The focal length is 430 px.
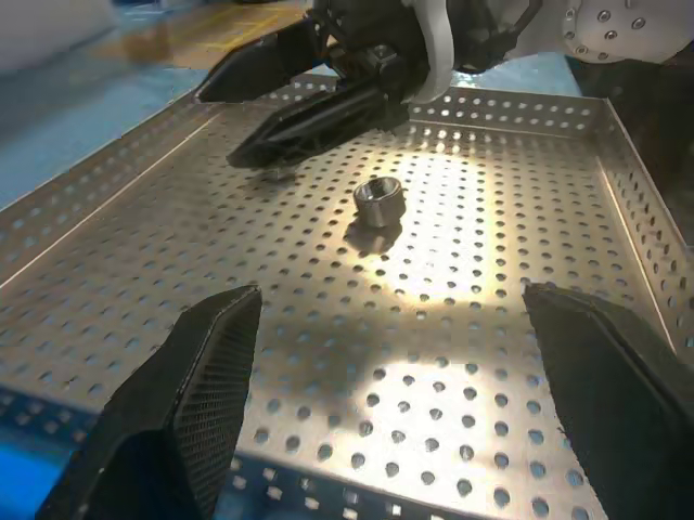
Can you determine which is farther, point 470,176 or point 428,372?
point 470,176

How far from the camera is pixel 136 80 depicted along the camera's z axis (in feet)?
1.84

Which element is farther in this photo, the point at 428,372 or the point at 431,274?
the point at 431,274

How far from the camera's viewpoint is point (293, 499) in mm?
157

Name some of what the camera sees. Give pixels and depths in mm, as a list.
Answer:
- single roller (378, 202): 289 mm

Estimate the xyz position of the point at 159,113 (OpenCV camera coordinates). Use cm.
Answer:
(-17.1, -13.6, 38.0)

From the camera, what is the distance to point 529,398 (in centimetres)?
20.2

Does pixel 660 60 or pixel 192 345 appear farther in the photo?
pixel 660 60

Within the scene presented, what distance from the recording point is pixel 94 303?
256mm

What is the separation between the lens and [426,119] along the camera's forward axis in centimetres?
43.6

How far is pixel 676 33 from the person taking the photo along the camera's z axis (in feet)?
0.67

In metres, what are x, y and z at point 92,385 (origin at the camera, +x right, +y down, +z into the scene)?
(-0.130, 0.062, 0.213)

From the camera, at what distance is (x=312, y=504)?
155mm

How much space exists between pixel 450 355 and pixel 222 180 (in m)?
0.24

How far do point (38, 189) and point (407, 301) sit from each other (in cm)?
25.4

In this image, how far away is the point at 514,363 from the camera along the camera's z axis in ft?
0.71

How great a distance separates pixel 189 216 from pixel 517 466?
0.27m

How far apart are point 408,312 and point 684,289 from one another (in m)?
0.15
